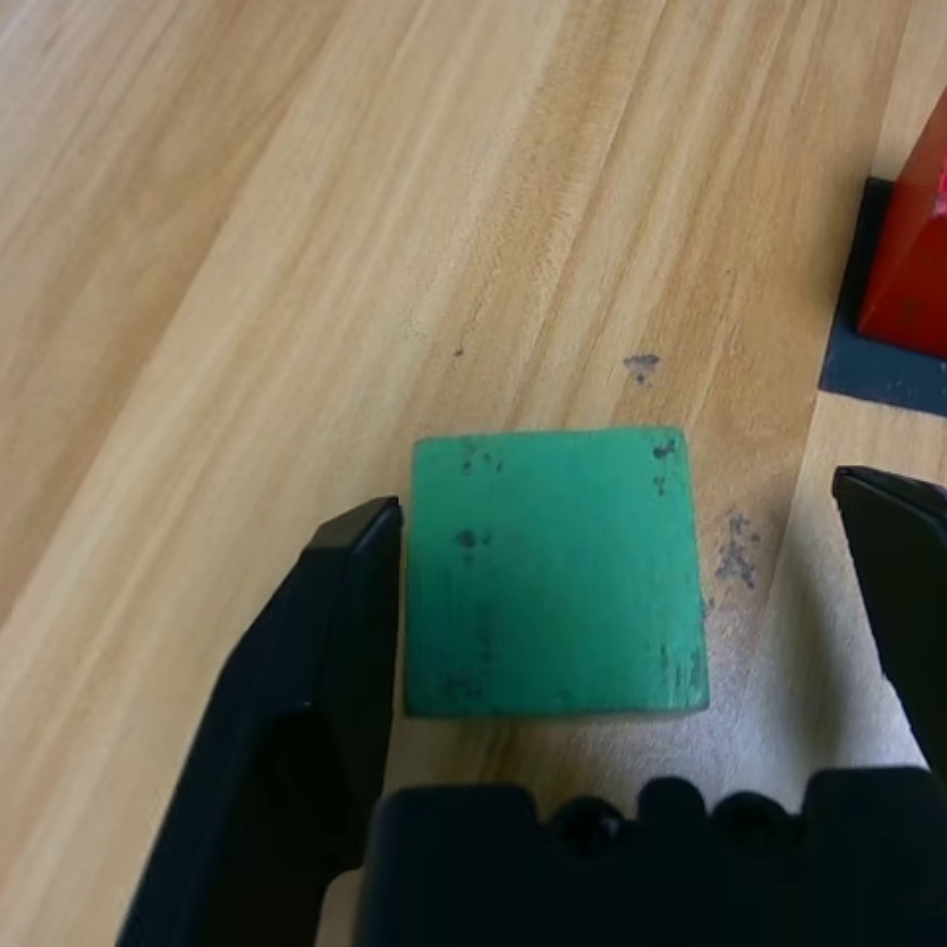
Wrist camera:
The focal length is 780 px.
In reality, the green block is 43mm wide.
